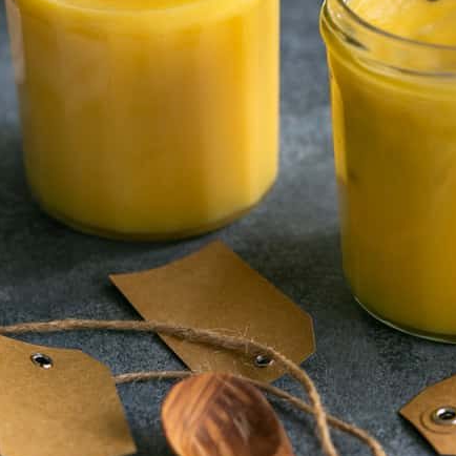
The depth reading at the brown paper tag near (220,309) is 62.1 centimeters.
